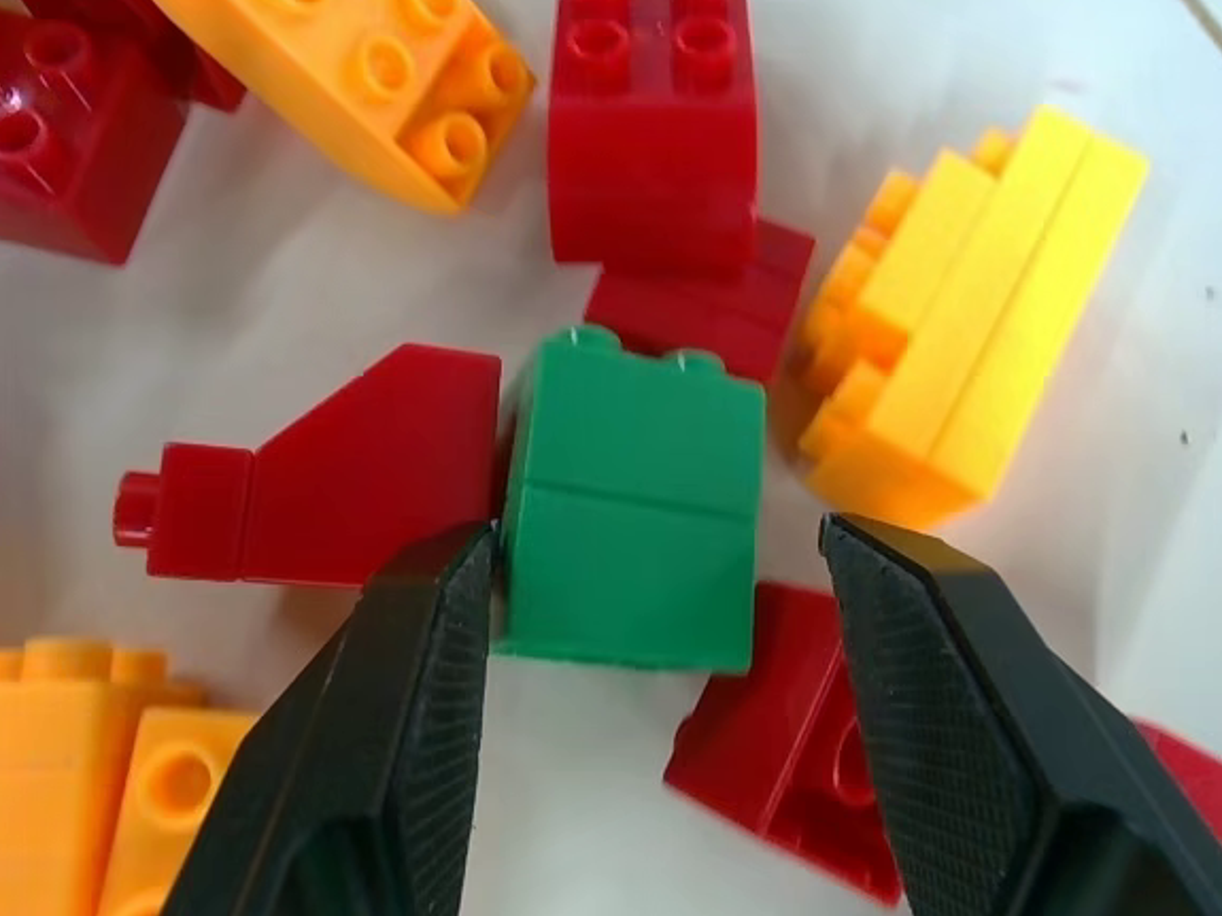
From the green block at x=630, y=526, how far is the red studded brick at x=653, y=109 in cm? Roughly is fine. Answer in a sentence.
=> The distance from the green block at x=630, y=526 to the red studded brick at x=653, y=109 is 6 centimeters.
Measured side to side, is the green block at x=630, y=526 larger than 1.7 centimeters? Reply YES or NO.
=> YES
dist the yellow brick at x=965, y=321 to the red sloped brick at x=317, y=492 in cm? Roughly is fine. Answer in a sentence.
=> The segment joining the yellow brick at x=965, y=321 and the red sloped brick at x=317, y=492 has a length of 8 centimeters.
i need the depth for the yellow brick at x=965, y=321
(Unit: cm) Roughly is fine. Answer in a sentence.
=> The camera sees the yellow brick at x=965, y=321 at a depth of 11 centimeters.
